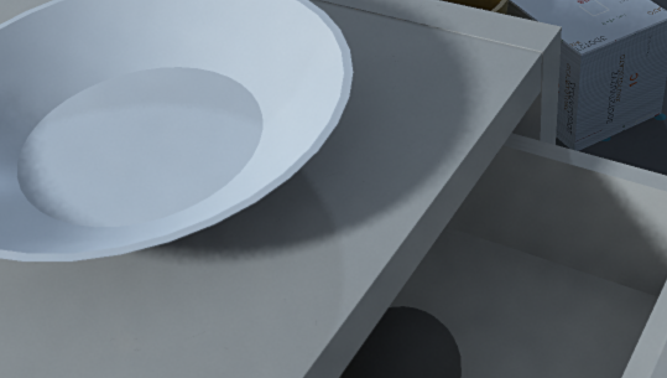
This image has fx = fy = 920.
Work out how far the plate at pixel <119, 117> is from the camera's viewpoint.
Looks like 331 mm.
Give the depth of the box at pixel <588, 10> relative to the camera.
About 570 mm.
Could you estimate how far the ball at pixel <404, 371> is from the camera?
300 mm.
